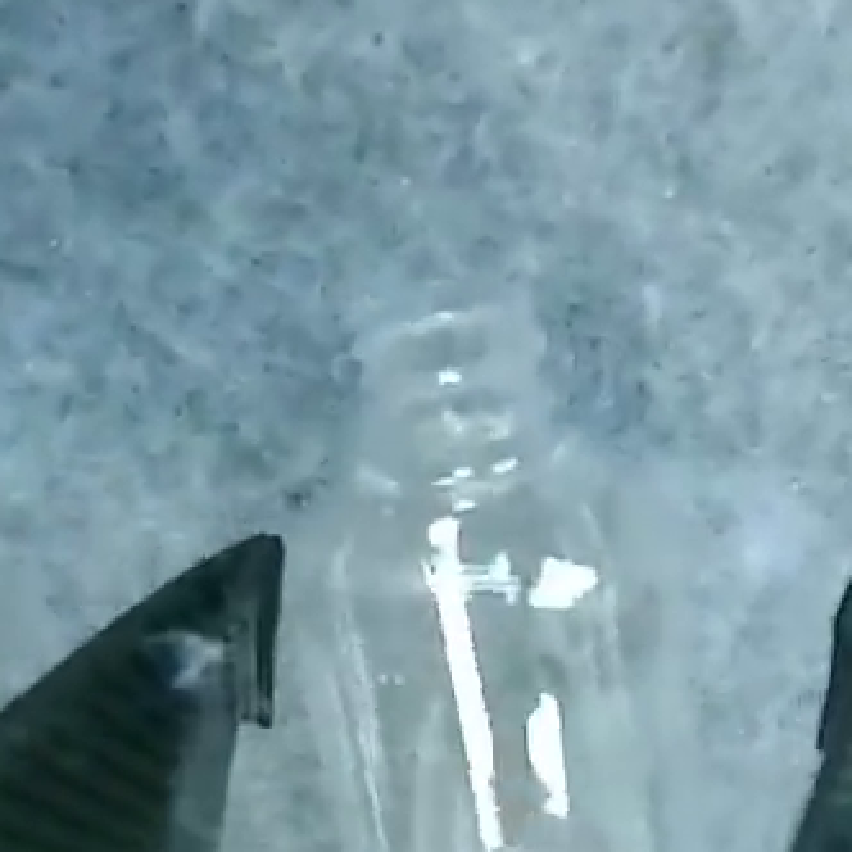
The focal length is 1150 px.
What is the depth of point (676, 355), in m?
0.141
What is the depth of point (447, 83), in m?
0.132
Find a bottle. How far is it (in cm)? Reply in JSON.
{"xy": [499, 707], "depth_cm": 15.2}
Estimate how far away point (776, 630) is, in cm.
15.2
